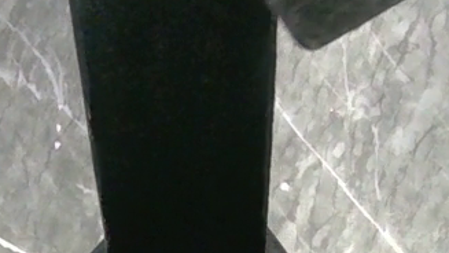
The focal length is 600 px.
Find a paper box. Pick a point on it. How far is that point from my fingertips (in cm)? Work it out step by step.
Where the fingertips would meet: at (200, 231), depth ≈ 14.9 cm
Paper box: at (180, 76), depth ≈ 7.2 cm
Ahead = object depth − fingertip depth = 7.2 − 14.9 = -7.7 cm
Right of the fingertips ≈ 0.1 cm
Down from the fingertips ≈ -2.8 cm
Total distance = √(ahead² + right² + down²) = √((-7.7)² + 0.1² + (-2.8)²) = 8.2 cm
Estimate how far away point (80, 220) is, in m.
0.371
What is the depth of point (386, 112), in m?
0.374
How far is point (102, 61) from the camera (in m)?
0.071
